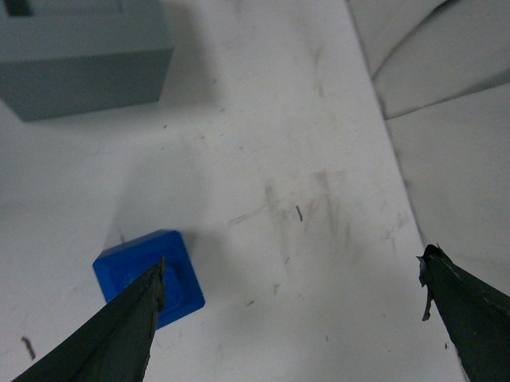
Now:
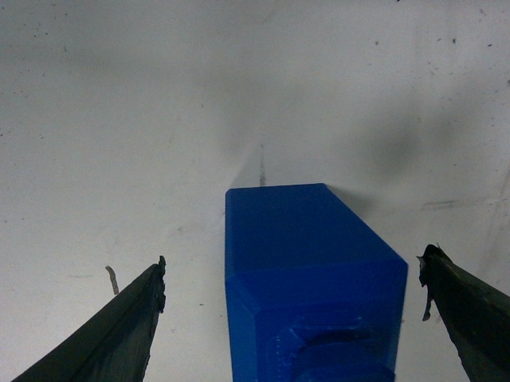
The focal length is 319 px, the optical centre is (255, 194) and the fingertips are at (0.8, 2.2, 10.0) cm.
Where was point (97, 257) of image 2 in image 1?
[13, 333]
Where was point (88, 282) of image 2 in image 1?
[7, 357]
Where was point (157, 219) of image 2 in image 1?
[56, 286]
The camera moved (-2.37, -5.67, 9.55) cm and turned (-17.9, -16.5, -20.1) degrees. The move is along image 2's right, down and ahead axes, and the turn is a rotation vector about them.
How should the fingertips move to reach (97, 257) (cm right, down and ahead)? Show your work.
Same point in image 1: (13, 333)
Lens distortion: small
With the camera's turn undone = (13, 333) rotated by (17.9, 16.5, 20.1) degrees = (130, 156)
Parallax in y = 156 - 257 = -101 px
Pixels from centre = 156 - 194 = -38 px
Depth = (focal length · move down - pixels from centre · move ahead) / parallax = (319 · (-5.67) - (-38) · 9.55) / (-101) = (-1808.73 - (-362.9)) / (-101) = -1445.83 / (-101) = 14.3 cm
Right of the camera = (x - centre x) · depth / focal length = (97 - 255) · 14.3 / 319 = -7.1 cm
Down from the camera = (y - centre y) · depth / focal length = (257 - 194) · 14.3 / 319 = 2.8 cm
Offset = (right, down, depth) - fingertips = (-7.1, 2.8, 14.3) - (0.8, 2.2, 10.0) = (-7.9, 0.6, 4.3) cm
Would closing now pinch that exact spot? no
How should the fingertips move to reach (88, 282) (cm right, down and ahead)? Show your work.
Same point in image 1: (7, 357)
Lens distortion: small
With the camera's turn undone = (7, 357) rotated by (17.9, 16.5, 20.1) degrees = (123, 173)
Parallax in y = 173 - 282 = -109 px
Pixels from centre = 173 - 194 = -21 px
Depth = (focal length · move down - pixels from centre · move ahead) / parallax = (319 · (-5.67) - (-21) · 9.55) / (-109) = (-1808.73 - (-200.55)) / (-109) = -1608.18 / (-109) = 14.8 cm
Right of the camera ≈ -7.9 cm
Down from the camera ≈ 4.1 cm
Offset = (right, down, depth) - fingertips = (-7.9, 4.1, 14.8) - (0.8, 2.2, 10.0) = (-8.7, 1.9, 4.8) cm
Would closing now pinch that exact spot? no
